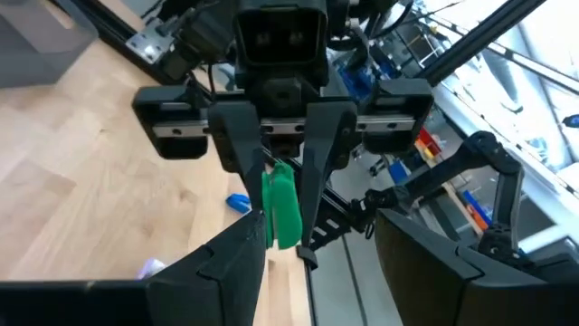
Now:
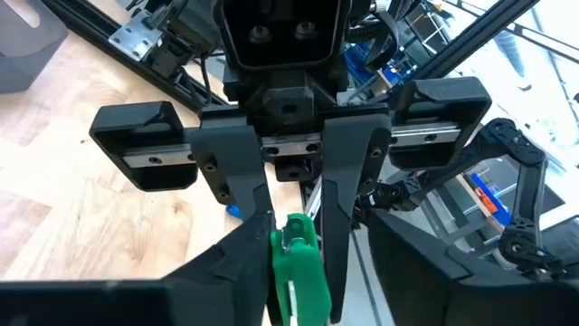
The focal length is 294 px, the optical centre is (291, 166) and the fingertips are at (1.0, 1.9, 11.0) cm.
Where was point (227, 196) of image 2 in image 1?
[231, 163]
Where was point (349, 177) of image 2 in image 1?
[323, 146]
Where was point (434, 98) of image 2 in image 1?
[391, 92]
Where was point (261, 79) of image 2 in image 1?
[262, 72]
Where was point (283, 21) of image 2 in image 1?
[281, 30]
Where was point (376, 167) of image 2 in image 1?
[348, 145]
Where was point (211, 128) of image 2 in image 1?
[224, 105]
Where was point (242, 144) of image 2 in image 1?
[246, 118]
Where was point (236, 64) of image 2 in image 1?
[245, 61]
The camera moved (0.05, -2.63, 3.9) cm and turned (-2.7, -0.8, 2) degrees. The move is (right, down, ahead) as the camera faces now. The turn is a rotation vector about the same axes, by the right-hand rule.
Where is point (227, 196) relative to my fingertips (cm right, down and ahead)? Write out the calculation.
Same point in image 1: (231, 163)
Lens distortion: small
With the camera's turn undone = (231, 163) rotated by (2.7, 0.8, -2) degrees = (235, 151)
Parallax in y = 151 − 196 = -45 px
Pixels from centre = 151 − 166 = -15 px
Depth = (focal length × move down − pixels from centre × move ahead) ÷ parallax = (294 × (-2.63) − (-15) × 3.9) ÷ (-45) = (-773.22 − (-58.5)) ÷ (-45) = -714.72 ÷ (-45) = 15.9 cm
Right of the camera = (x − centre x) × depth ÷ focal length = (227 − 291) × 15.9 ÷ 294 = -3.5 cm
Down from the camera = (y − centre y) × depth ÷ focal length = (196 − 166) × 15.9 ÷ 294 = 1.6 cm
From the fingertips = (right, down, depth) − fingertips = (-3.5, 1.6, 15.9) − (1.0, 1.9, 11.0) = (-4.5, -0.3, 4.9) cm
Between the fingers? no
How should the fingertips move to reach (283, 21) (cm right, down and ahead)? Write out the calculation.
Same point in image 1: (281, 30)
Lens distortion: small
With the camera's turn undone = (281, 30) rotated by (2.7, 0.8, -2) degrees = (280, 13)
Parallax in y = 13 − 21 = -8 px, too small to triangulate
Depth ≈ 11.8 cm
Right of the camera = (x − centre x) × depth ÷ focal length = (283 − 291) × 11.8 ÷ 294 = -0.3 cm
Down from the camera = (y − centre y) × depth ÷ focal length = (21 − 166) × 11.8 ÷ 294 = -5.8 cm
From the fingertips = (right, down, depth) − fingertips = (-0.3, -5.8, 11.8) − (1.0, 1.9, 11.0) = (-1.3, -7.7, 0.8) cm
Between the fingers? no
